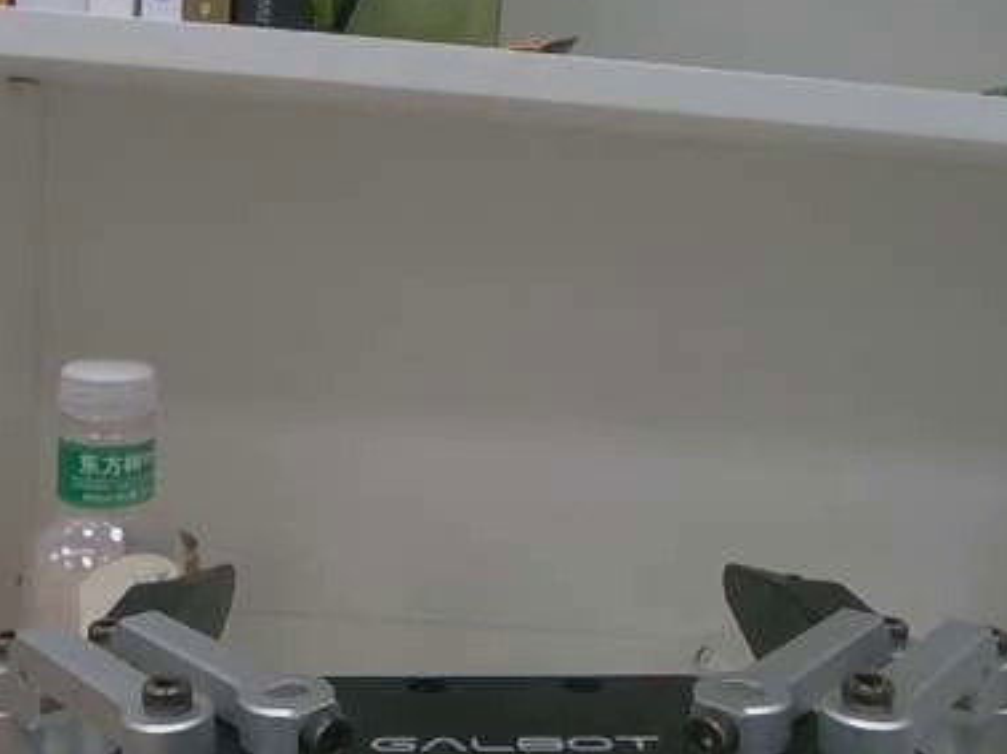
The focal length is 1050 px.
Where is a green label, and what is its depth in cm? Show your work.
Pixel: (94, 475)
Edges: (60, 473), (155, 476)
Apparent size = √((155 − 60)² + (476 − 473)²) = 95 px
Physical size ≈ 3.9 cm
Depth = focal length × physical size ÷ apparent size = 1050 × 3.9 ÷ 95 = 43.1 cm
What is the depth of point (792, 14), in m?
0.635
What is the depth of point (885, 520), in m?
0.694
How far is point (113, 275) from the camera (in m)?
0.645
